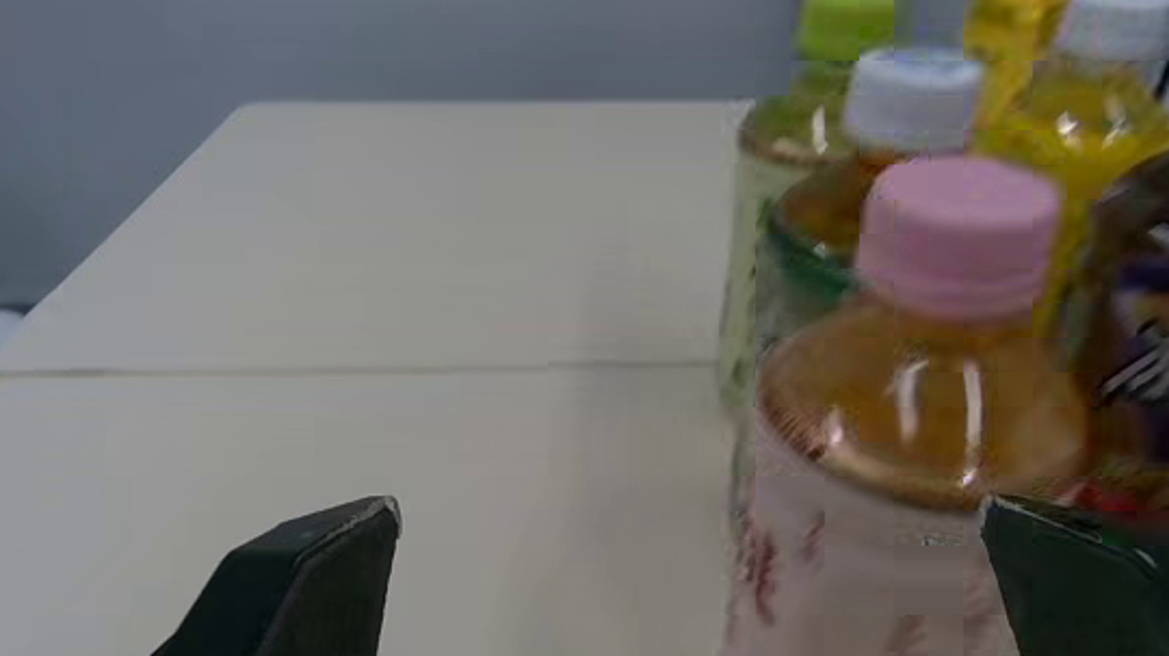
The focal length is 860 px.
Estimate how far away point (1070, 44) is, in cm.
26.7
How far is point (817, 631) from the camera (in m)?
0.173
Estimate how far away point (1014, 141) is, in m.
0.279
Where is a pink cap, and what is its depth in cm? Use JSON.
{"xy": [955, 241], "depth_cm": 13.5}
